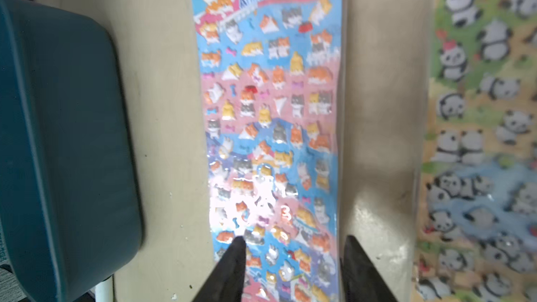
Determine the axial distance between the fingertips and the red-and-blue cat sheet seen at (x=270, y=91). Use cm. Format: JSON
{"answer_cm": 6.3}
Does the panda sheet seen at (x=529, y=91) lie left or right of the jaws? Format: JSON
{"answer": "right"}
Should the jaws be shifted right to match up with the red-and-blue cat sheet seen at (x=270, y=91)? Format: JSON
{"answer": false}
